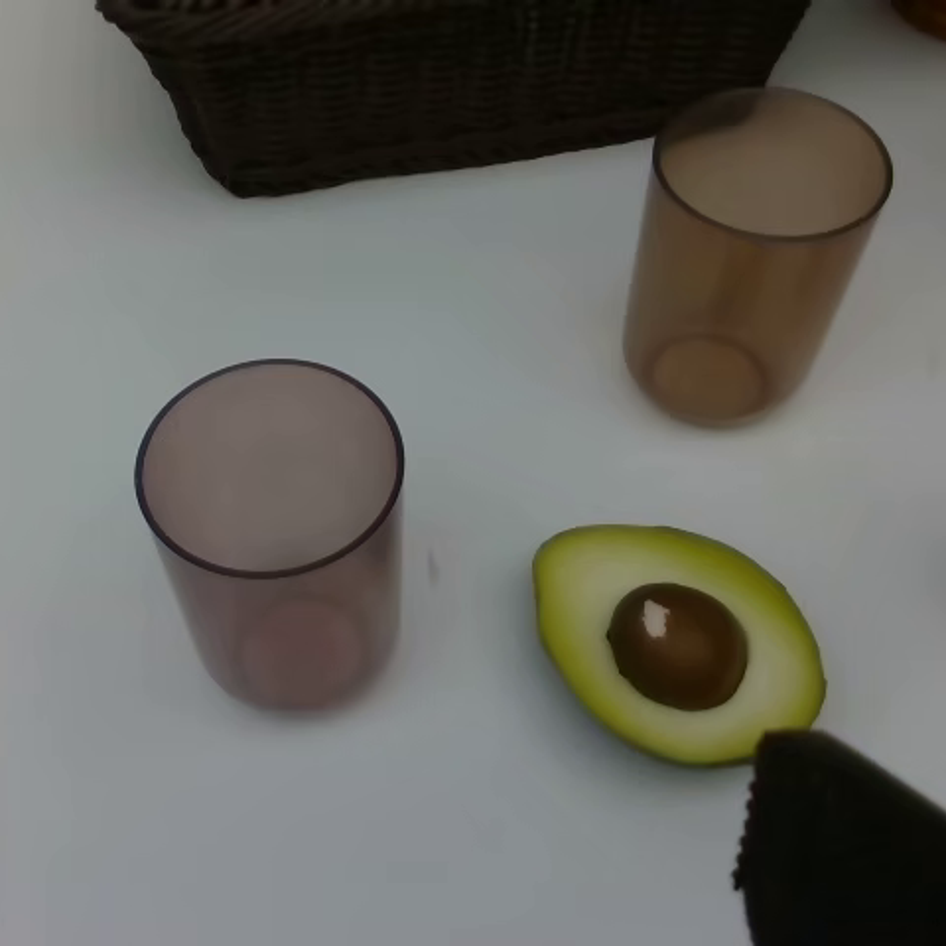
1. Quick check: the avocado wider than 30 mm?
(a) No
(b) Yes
b
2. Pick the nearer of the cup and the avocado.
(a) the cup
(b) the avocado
b
